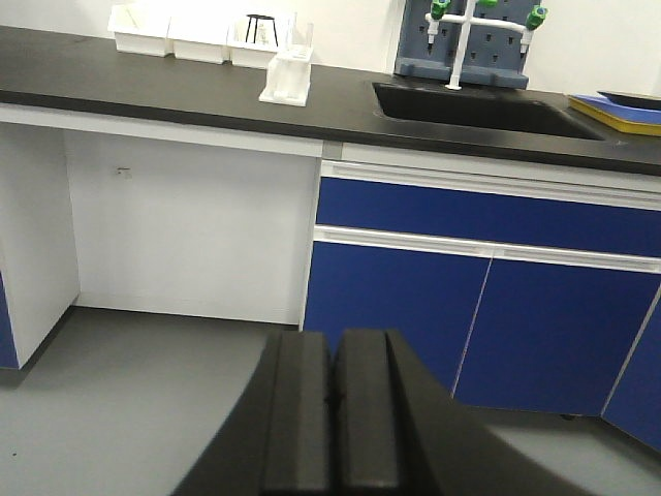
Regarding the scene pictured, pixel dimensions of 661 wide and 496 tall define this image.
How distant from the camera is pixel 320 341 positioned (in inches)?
4.13

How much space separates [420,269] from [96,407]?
84.7 centimetres

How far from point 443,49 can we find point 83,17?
1111 mm

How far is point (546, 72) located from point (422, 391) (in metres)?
1.818

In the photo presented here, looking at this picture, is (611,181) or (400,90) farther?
(400,90)

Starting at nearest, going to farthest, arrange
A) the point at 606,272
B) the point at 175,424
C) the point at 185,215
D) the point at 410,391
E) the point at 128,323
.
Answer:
the point at 410,391
the point at 606,272
the point at 175,424
the point at 185,215
the point at 128,323

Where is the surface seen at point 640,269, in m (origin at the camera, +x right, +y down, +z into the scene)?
(0.682, 0.082, 1.139)

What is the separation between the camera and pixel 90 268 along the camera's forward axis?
4.973 feet

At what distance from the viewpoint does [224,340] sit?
1.517m

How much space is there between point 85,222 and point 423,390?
1.534 m

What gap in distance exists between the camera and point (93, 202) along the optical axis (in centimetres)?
142.5

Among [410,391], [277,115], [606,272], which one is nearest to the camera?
[410,391]

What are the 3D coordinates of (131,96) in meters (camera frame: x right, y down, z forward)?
(-0.384, -0.263, 1.004)

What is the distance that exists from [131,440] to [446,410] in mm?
1271

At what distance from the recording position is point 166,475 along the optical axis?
1104 millimetres

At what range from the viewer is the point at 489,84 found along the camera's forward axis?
5.156 ft

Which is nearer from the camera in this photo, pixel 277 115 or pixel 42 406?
pixel 277 115

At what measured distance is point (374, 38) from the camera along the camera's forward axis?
161.4 centimetres

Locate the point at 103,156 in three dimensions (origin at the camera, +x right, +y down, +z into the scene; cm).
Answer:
(-60.0, -20.0, 137.3)

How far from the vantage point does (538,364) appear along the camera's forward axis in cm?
124.0

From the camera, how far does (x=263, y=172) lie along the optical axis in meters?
1.391

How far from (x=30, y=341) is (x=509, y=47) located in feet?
5.215

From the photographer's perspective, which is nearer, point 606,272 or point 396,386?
point 396,386
